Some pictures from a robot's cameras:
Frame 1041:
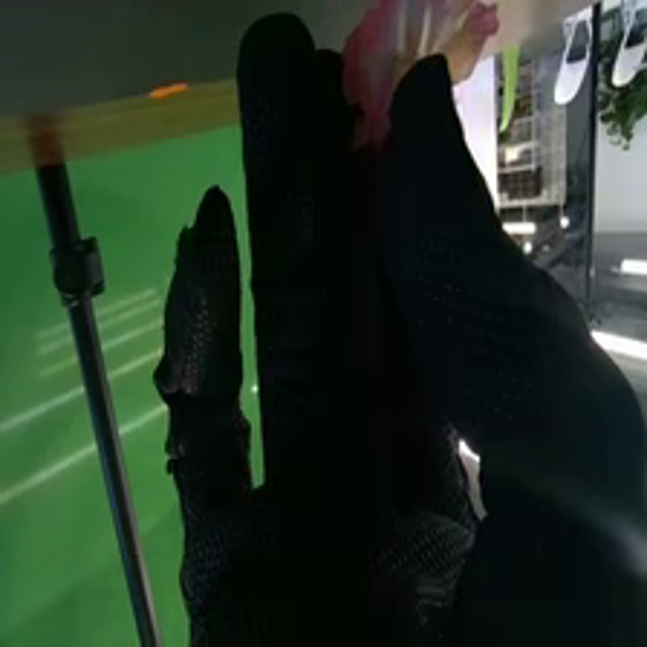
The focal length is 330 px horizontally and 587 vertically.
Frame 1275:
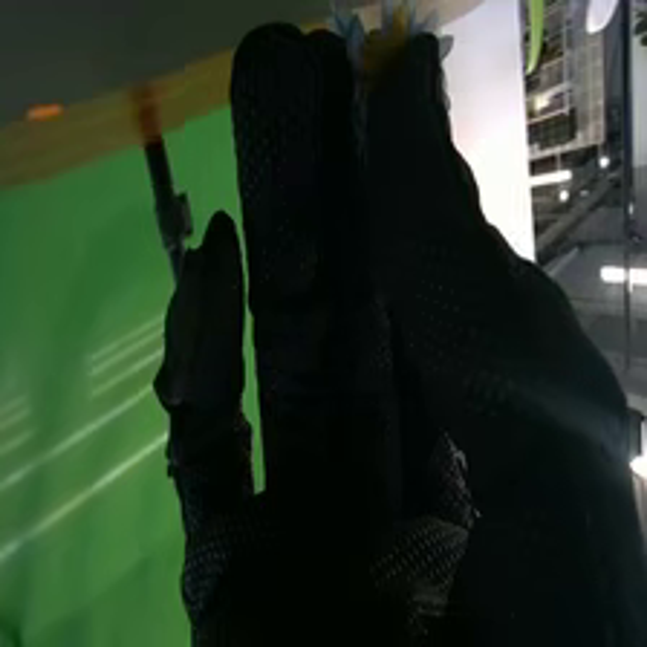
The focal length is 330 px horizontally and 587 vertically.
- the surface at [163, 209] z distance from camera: 375 millimeters
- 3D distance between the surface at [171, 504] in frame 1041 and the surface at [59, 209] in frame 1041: 952 millimeters
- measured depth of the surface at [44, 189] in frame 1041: 289 millimeters
